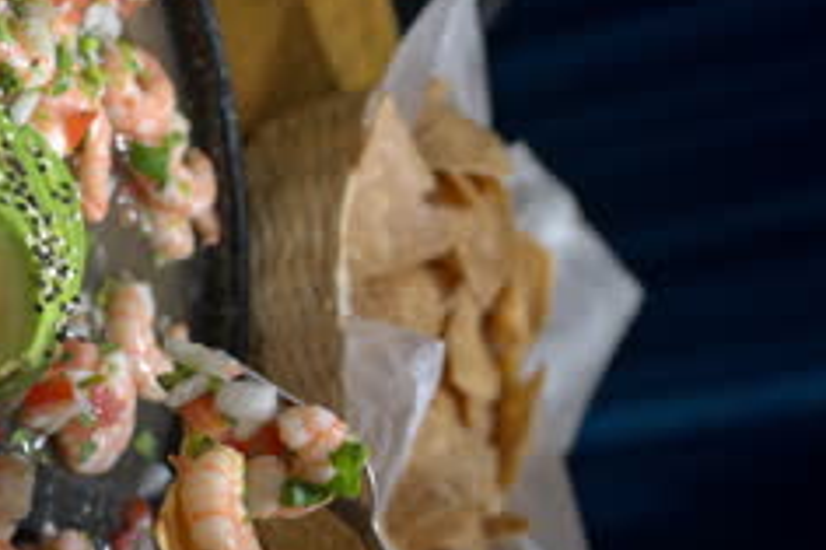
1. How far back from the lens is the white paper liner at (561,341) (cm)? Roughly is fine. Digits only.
93
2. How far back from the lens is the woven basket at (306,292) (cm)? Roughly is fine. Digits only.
75
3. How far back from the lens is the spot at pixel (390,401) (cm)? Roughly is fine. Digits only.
74
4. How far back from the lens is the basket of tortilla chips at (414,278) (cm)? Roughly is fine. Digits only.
80
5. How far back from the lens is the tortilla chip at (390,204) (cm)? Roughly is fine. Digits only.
78
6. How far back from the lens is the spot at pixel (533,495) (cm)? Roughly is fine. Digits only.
89
